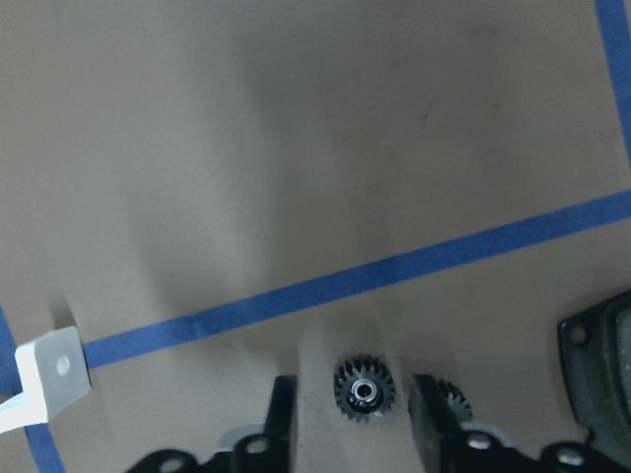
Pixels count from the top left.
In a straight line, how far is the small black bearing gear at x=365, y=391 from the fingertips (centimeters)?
1 cm from the fingertips.
